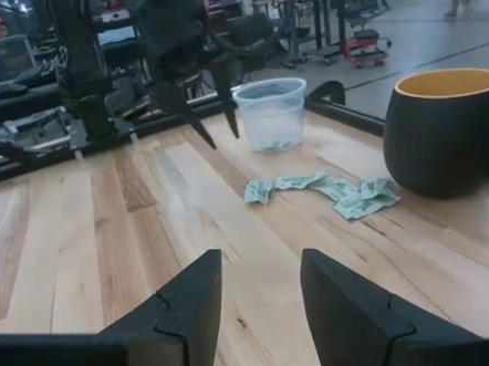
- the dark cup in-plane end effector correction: right: 7 inches / up: 0 inches
